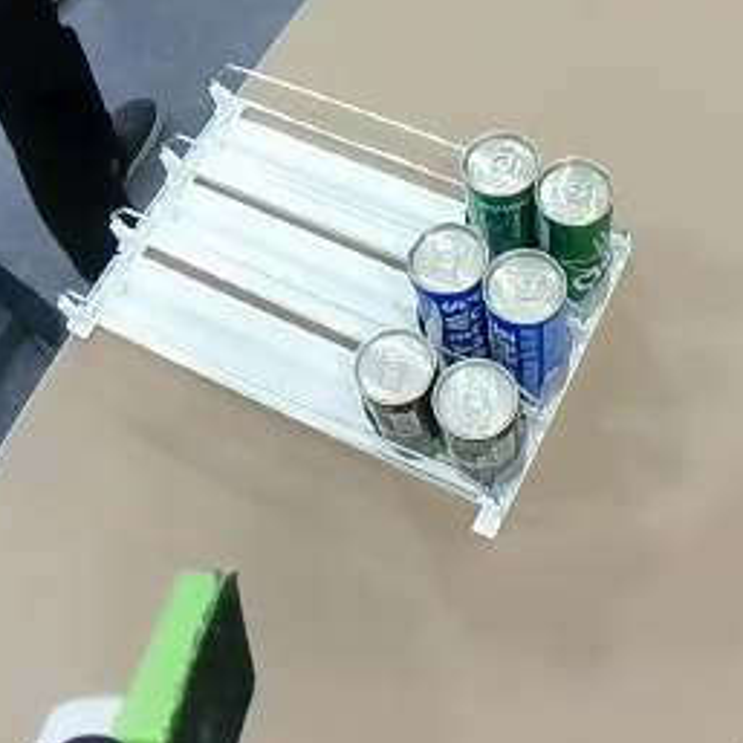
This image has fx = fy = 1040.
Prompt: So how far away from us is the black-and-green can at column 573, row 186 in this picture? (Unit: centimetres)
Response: 66.9 centimetres or so.

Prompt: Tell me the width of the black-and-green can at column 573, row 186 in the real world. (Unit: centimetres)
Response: About 4.6 centimetres, judging by the image.

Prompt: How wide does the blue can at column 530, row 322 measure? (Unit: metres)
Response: Approximately 0.048 metres.

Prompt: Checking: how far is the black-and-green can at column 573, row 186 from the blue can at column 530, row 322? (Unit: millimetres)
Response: Best guess: 100 millimetres.

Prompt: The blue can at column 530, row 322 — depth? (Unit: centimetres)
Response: Maybe 62.5 centimetres.

